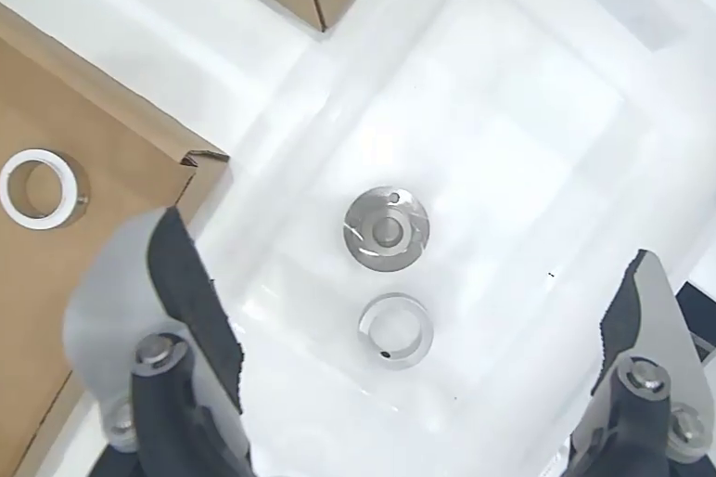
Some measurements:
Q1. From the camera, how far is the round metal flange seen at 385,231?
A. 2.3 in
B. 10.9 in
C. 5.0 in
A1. B

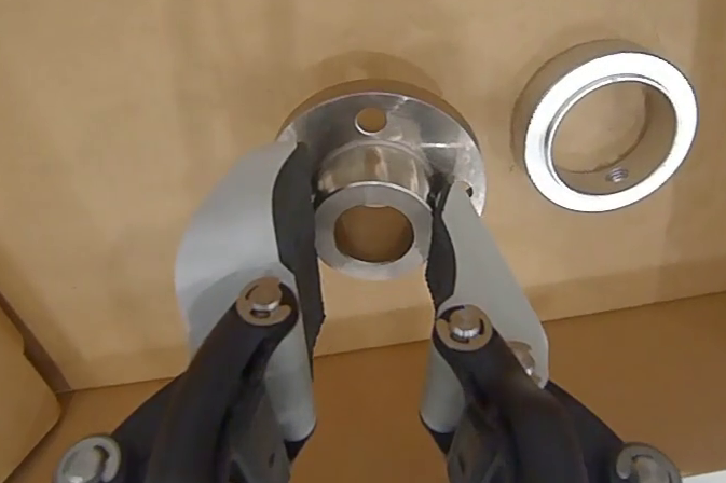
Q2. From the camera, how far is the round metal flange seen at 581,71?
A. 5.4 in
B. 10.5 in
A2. A

